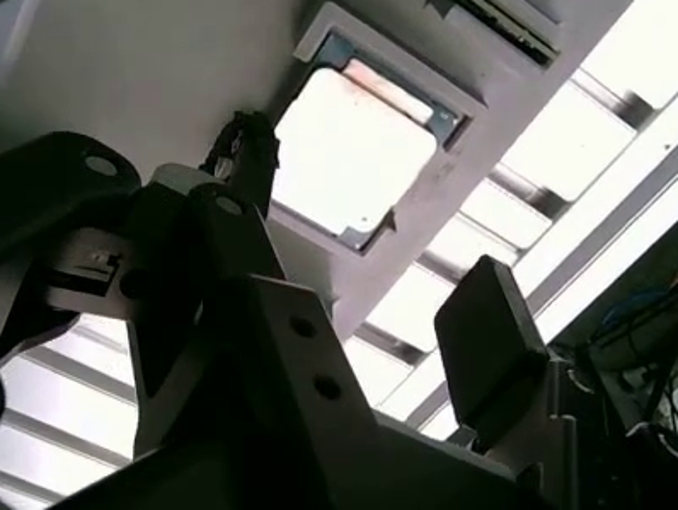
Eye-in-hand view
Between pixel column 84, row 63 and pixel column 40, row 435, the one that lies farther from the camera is pixel column 40, row 435.
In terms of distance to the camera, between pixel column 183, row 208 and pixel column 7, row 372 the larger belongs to pixel column 7, row 372.
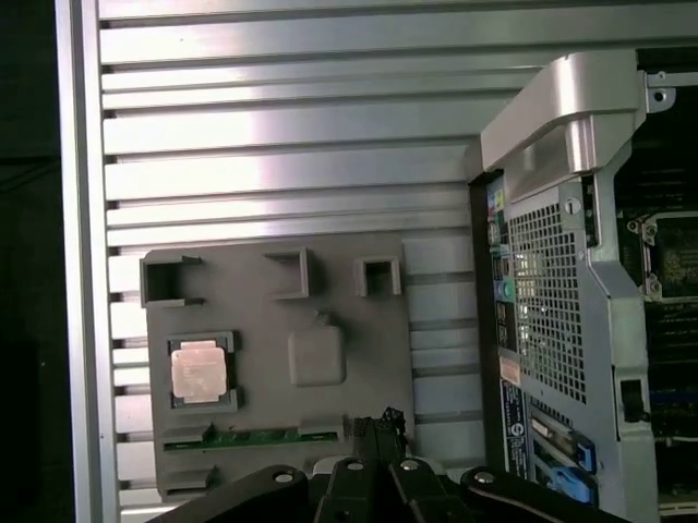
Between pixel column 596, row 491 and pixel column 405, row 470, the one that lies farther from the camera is pixel column 596, row 491.
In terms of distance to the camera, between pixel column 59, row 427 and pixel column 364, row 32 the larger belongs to pixel column 59, row 427.
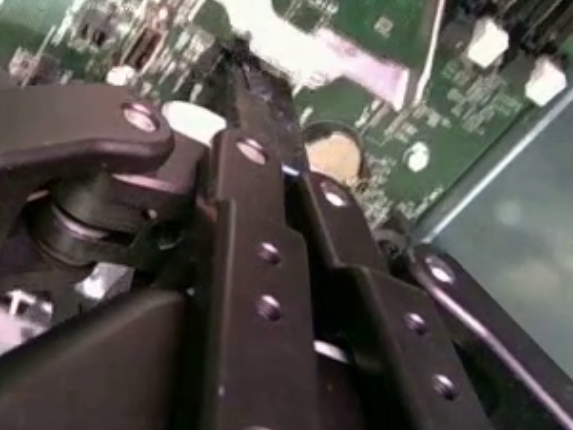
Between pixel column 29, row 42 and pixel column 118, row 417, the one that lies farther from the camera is pixel column 29, row 42.
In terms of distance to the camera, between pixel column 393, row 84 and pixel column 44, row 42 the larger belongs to pixel column 44, row 42.
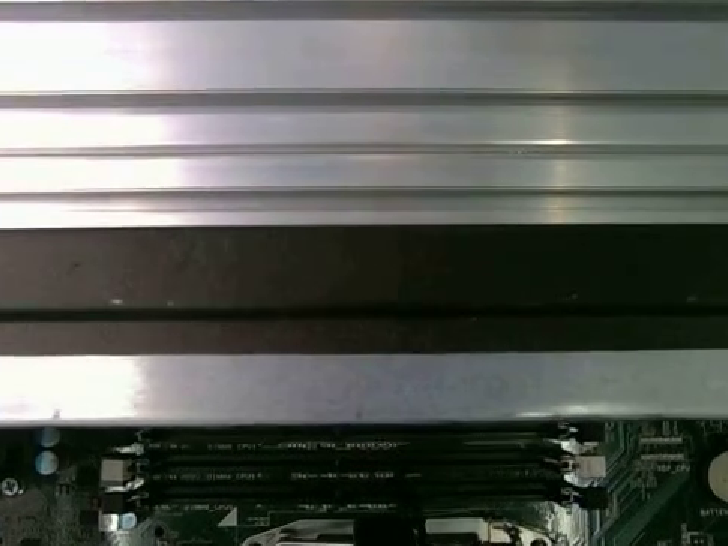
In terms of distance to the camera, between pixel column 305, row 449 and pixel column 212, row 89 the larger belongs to pixel column 212, row 89.
